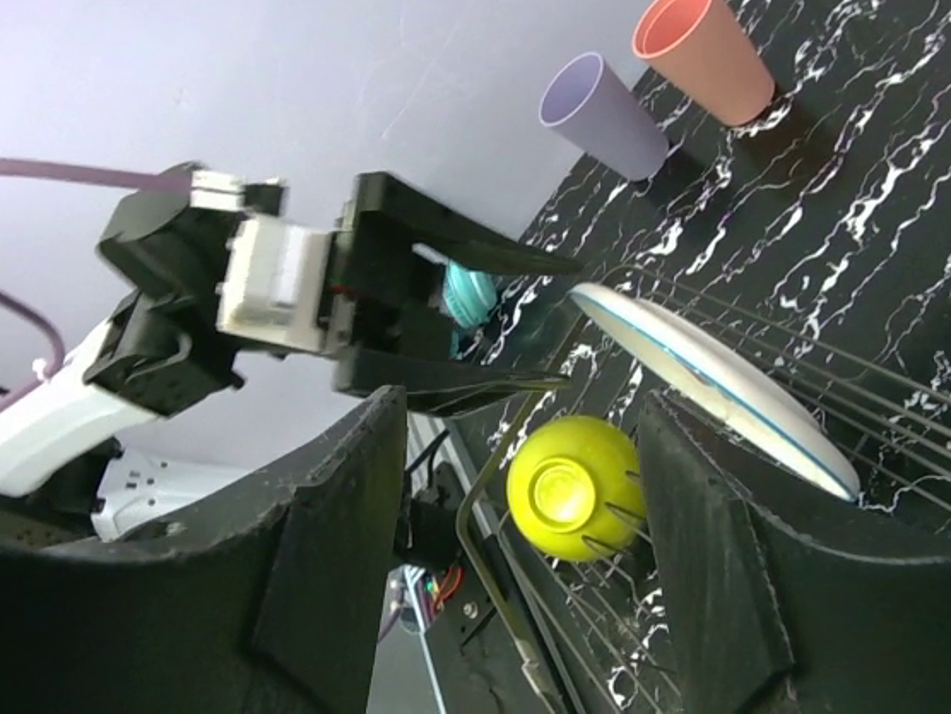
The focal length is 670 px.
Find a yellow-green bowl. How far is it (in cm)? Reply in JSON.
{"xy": [575, 504], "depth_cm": 46.4}
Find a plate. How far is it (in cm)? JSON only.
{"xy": [697, 363], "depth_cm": 32.5}
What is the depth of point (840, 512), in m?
0.078
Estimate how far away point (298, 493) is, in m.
0.086
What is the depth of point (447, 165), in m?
0.816
